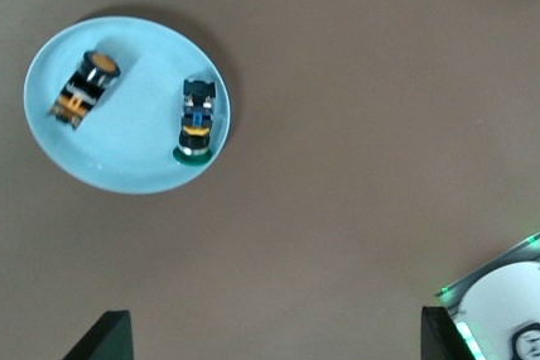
Question: What translation of the gripper, in its own frame, lands the fingertips on the light blue plate near (x=120, y=150), in centimetres?
Answer: The gripper-frame move from the fingertips to the light blue plate near (x=120, y=150) is 18.3 cm left, 1.4 cm up and 33.2 cm forward.

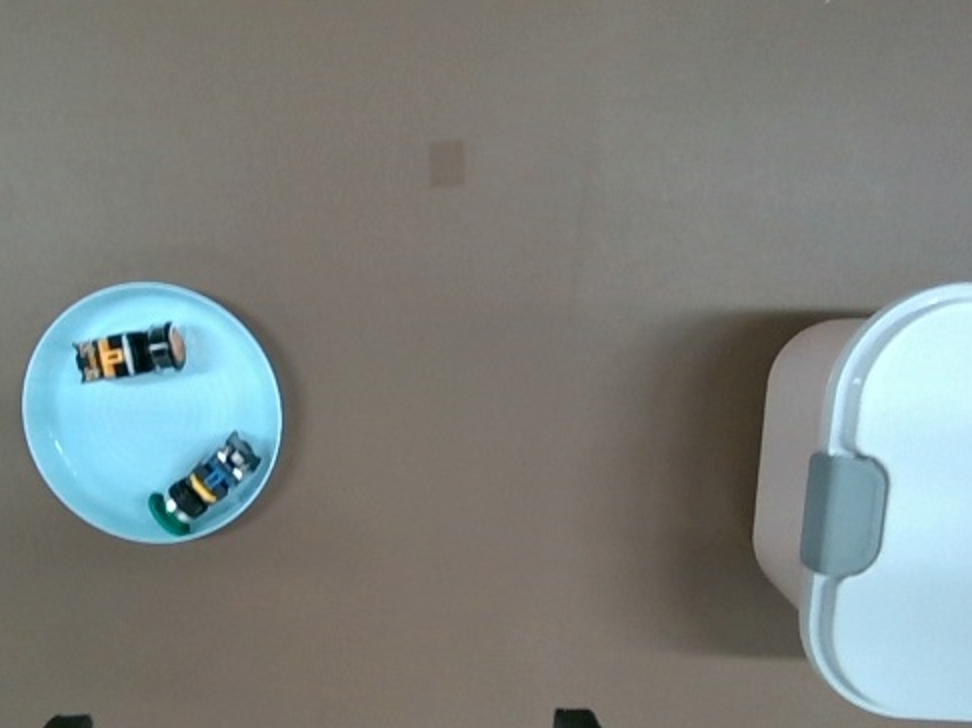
Question: What translation of the gripper, in its own frame, lands the fingertips on the light blue plate near (x=113, y=443), in centimetres?
Answer: The gripper-frame move from the fingertips to the light blue plate near (x=113, y=443) is 18.4 cm left, 1.9 cm up and 40.3 cm forward.

